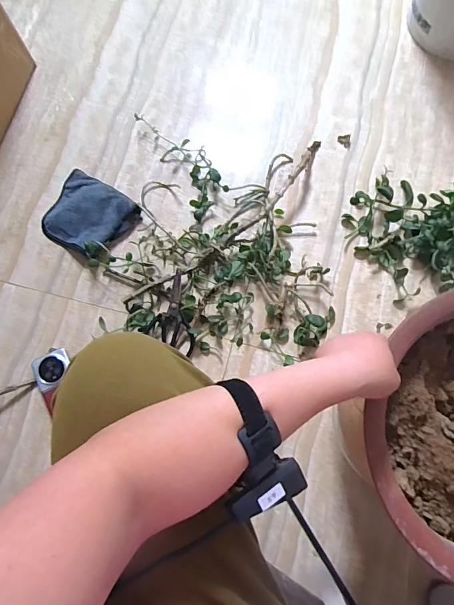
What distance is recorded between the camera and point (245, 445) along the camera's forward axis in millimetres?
314

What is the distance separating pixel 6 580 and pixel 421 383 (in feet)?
1.61

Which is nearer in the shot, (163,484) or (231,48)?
(163,484)

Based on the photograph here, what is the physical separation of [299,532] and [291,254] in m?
0.58

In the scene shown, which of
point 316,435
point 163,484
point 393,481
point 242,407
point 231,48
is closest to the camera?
point 163,484

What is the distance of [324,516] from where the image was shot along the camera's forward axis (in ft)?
2.58

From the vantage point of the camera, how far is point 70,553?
0.22m

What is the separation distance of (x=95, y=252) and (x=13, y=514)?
28.11 inches

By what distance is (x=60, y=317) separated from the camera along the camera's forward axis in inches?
36.04

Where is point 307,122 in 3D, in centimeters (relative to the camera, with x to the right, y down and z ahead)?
(20.6, -46.3, 100.5)

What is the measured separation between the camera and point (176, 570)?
0.35 metres

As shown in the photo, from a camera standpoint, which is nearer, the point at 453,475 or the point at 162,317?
the point at 453,475

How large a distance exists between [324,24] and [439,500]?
3.860 ft

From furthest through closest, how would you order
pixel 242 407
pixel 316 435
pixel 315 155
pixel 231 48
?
pixel 231 48
pixel 315 155
pixel 316 435
pixel 242 407

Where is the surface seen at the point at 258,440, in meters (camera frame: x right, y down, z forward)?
(0.026, 0.113, 0.320)

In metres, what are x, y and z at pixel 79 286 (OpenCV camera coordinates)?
(-0.350, -0.039, 0.928)

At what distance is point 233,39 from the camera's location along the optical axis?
1.10 meters

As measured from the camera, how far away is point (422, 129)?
98.7 centimetres

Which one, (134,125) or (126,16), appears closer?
(134,125)

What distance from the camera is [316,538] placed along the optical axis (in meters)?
0.77

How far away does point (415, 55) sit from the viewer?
3.434 feet

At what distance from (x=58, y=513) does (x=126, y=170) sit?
0.90 meters

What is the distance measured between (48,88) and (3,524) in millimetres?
1153
